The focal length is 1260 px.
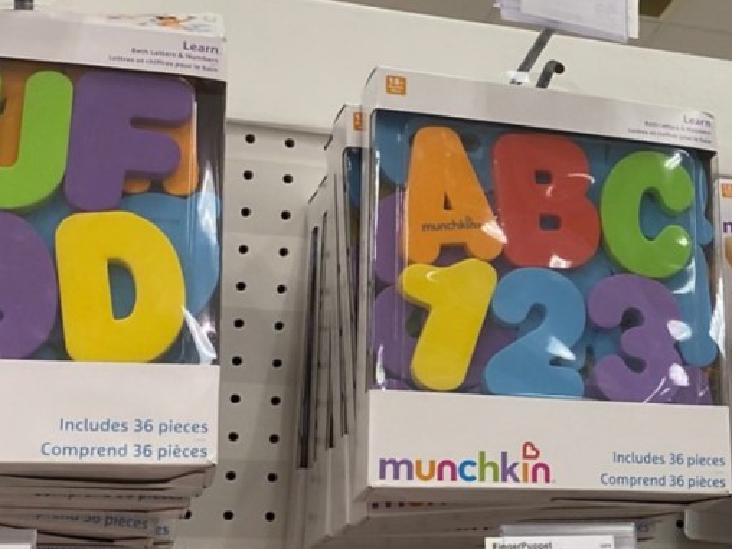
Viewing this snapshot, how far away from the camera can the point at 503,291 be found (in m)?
0.77

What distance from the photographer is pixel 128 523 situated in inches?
32.7

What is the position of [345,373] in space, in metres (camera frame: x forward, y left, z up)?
(0.81, 0.01, -0.06)

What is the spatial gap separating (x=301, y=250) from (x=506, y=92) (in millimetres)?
255

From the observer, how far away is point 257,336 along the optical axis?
99 centimetres

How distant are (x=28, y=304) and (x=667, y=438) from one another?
14.9 inches

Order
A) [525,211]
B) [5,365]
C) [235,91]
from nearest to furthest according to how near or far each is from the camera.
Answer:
[5,365], [525,211], [235,91]

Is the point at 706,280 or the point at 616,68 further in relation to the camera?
the point at 616,68

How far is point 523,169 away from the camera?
2.68 feet

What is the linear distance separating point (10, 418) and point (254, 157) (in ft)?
1.33

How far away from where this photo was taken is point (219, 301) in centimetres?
73

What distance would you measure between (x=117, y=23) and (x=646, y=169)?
0.35m

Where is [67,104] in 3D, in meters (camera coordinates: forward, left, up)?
(0.76, 0.18, 0.10)

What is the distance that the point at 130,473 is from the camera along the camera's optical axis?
2.25 ft

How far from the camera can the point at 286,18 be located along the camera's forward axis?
1043 millimetres

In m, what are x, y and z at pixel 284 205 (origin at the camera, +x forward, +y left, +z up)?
(1.02, 0.07, 0.06)

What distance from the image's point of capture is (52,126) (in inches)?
29.5

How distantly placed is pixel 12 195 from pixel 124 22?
0.14m

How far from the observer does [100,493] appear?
2.40 ft

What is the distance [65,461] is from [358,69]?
49 cm

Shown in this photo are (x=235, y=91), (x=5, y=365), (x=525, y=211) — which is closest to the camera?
(x=5, y=365)

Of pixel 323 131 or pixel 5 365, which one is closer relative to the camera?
pixel 5 365
